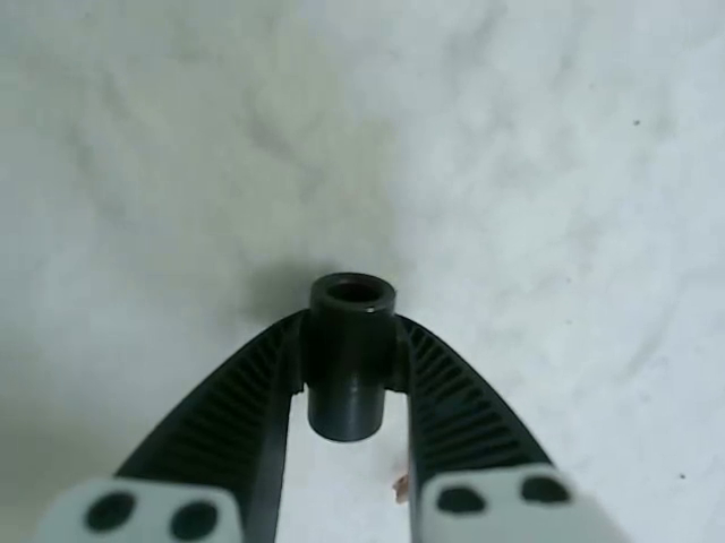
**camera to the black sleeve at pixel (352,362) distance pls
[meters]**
0.118

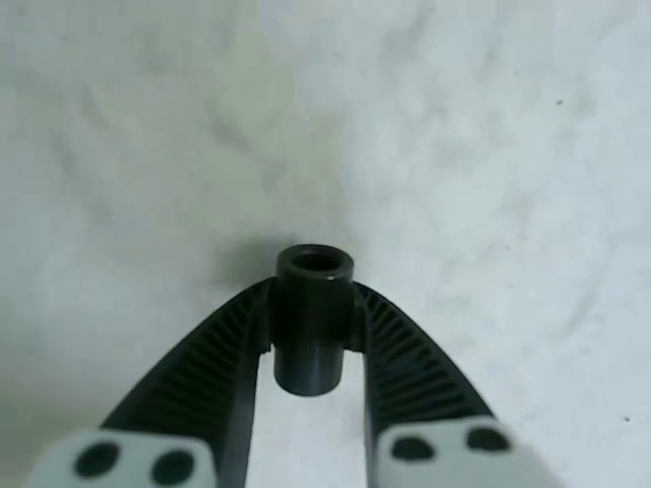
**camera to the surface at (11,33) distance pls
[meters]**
0.114

